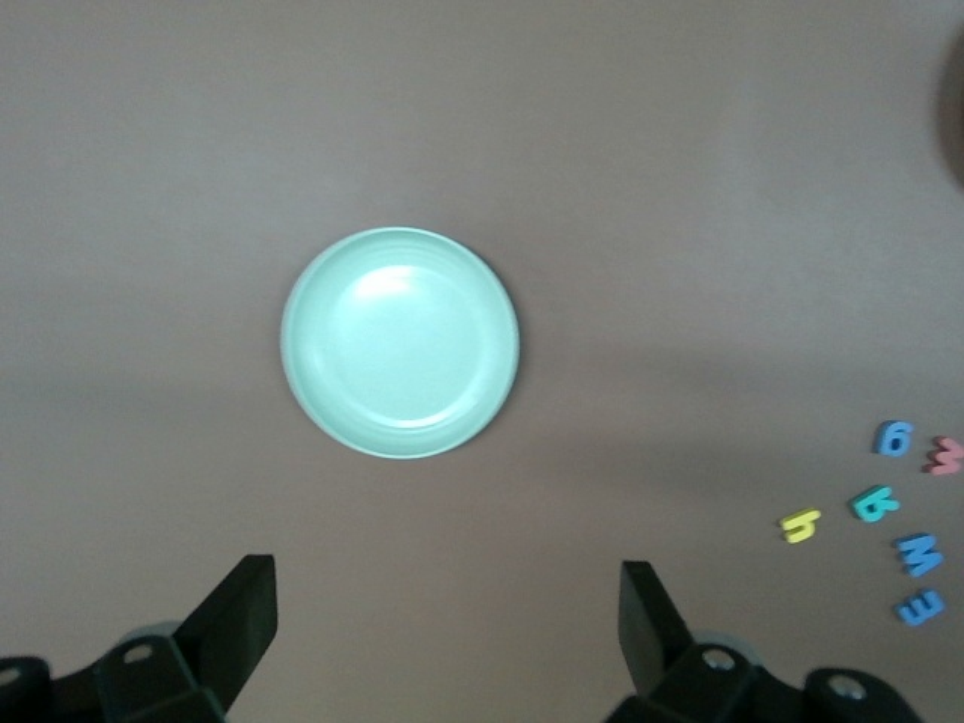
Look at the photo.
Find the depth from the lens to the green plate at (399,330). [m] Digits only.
0.519
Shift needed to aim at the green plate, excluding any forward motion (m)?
left 0.067 and up 0.064
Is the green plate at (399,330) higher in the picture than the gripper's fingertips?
yes
